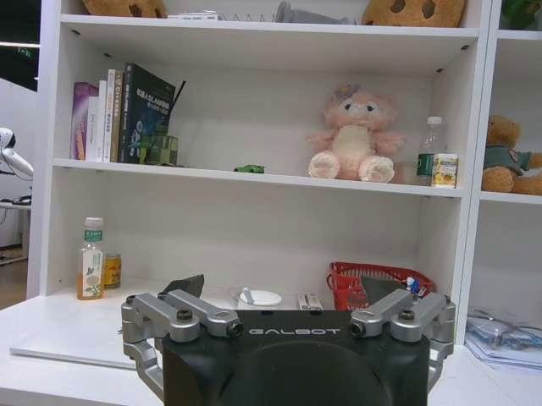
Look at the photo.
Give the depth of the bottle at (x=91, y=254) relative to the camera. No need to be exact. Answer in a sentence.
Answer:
The distance from the camera to the bottle at (x=91, y=254) is 811 mm.
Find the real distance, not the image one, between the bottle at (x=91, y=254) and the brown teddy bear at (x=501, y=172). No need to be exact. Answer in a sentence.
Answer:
The vector from the bottle at (x=91, y=254) to the brown teddy bear at (x=501, y=172) has a length of 970 mm.
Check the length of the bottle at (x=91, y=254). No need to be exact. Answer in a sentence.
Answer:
In the real world, the longest dimension of the bottle at (x=91, y=254) is about 202 mm.
